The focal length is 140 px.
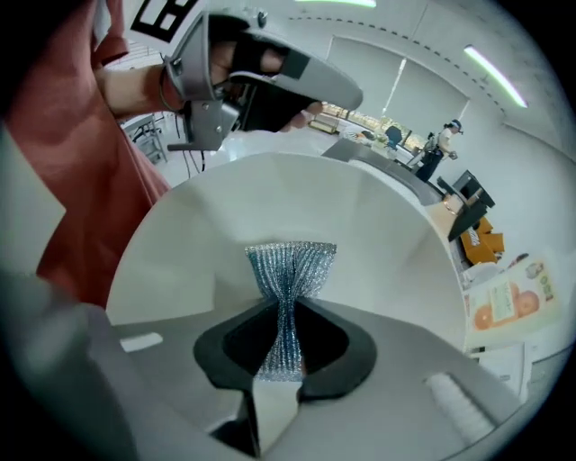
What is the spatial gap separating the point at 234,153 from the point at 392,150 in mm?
3015

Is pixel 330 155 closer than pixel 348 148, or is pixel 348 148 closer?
pixel 330 155

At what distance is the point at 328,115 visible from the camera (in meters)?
2.842

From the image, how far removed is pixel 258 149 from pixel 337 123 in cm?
230.5

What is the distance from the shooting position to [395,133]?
87.45 inches

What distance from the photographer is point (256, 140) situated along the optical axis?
2417 millimetres

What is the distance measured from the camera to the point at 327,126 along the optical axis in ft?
9.596

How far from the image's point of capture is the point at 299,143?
98.78 inches

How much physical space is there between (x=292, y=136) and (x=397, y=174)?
2943mm

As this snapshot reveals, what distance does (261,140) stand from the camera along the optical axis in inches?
96.39

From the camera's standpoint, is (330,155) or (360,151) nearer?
(330,155)

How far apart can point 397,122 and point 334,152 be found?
4.005m

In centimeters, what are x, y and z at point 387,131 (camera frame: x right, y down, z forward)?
(229.7, -229.6, 230.7)

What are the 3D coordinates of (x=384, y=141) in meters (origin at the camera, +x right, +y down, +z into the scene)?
(1.221, -1.129, 1.320)

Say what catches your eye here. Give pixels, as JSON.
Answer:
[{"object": "scrubber", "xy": [290, 269]}]

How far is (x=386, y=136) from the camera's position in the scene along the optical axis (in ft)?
4.201

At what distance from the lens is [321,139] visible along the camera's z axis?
2.770 meters
